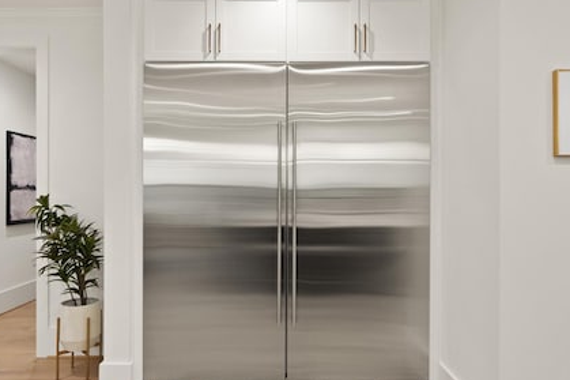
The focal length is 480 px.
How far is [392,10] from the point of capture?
2935 mm

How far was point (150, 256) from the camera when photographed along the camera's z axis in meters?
2.95

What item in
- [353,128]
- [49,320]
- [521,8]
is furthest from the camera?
[49,320]

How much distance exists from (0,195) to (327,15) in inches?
158

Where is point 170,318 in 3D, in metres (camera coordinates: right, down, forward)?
(-0.71, 0.79, 2.95)

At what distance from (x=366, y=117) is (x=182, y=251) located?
1399 mm

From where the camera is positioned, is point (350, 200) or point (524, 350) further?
point (350, 200)

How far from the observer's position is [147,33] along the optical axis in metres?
2.93

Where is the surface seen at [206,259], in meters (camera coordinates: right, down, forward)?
(-0.49, 0.43, 2.94)

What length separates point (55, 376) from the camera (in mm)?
3276

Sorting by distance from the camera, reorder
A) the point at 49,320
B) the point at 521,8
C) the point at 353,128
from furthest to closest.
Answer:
the point at 49,320
the point at 353,128
the point at 521,8

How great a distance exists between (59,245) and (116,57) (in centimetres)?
131

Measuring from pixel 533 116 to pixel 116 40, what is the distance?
7.79 ft

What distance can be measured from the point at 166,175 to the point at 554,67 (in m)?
2.15

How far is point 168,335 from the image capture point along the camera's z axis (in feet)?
9.68

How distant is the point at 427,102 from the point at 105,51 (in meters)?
2.00

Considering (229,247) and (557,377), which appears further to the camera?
(229,247)

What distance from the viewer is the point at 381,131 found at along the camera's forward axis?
293 centimetres

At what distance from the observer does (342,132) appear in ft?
9.60

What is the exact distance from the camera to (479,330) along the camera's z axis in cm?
241

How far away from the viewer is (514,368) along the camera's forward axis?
220cm

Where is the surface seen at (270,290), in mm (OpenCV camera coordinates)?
(-93, 621, 2938)

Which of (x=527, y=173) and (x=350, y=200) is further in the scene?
(x=350, y=200)
